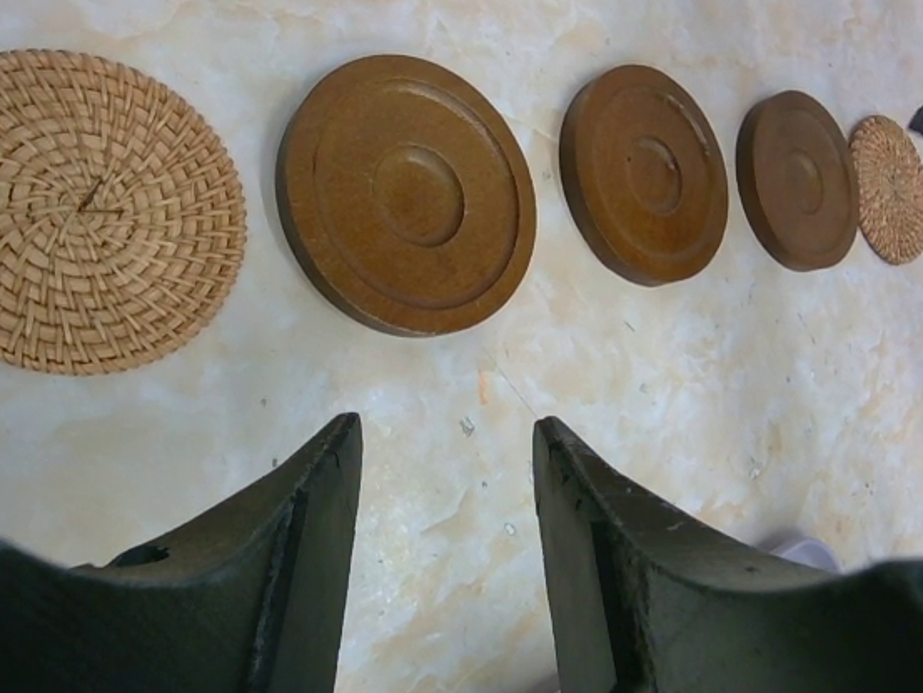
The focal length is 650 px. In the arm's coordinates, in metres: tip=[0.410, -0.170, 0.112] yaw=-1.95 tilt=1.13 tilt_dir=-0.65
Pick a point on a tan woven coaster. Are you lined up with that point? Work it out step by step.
Tan woven coaster: at (74, 231)
Going straight down, the gripper lands at: (321, 447)
Offset right in the picture ≈ -0.082 m
Offset up in the picture ≈ 0.061 m
Picture right, in the arm's axes = (cos(yaw), sin(yaw)) = (cos(-1.95), sin(-1.95)) = (-0.370, -0.929)
Picture up, in the arm's axes = (-sin(yaw), cos(yaw)) = (0.929, -0.370)
Move = offset right × picture right + offset up × picture up = -0.082 × (-0.370, -0.929) + 0.061 × (0.929, -0.370) = (0.087, 0.054) m
Goal = tip + move = (0.410, -0.170) + (0.087, 0.054) = (0.497, -0.116) m
Length of the move = √(0.087² + 0.054²) = 0.102 m
Lined up (within 0.02 m)? 0.102 ≥ 0.02, so no
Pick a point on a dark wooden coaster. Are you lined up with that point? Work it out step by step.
Dark wooden coaster: at (793, 157)
Going straight down, the gripper lands at: (321, 447)
Offset right in the picture ≈ 0.283 m
Offset up in the picture ≈ 0.178 m
Picture right, in the arm's axes = (cos(yaw), sin(yaw)) = (cos(-1.95), sin(-1.95)) = (-0.370, -0.929)
Picture up, in the arm's axes = (-sin(yaw), cos(yaw)) = (0.929, -0.370)
Move = offset right × picture right + offset up × picture up = 0.283 × (-0.370, -0.929) + 0.178 × (0.929, -0.370) = (0.061, -0.329) m
Goal = tip + move = (0.410, -0.170) + (0.061, -0.329) = (0.471, -0.499) m
Length of the move = √(0.061² + (-0.329)²) = 0.335 m
Lined up (within 0.02 m)? 0.335 ≥ 0.02, so no
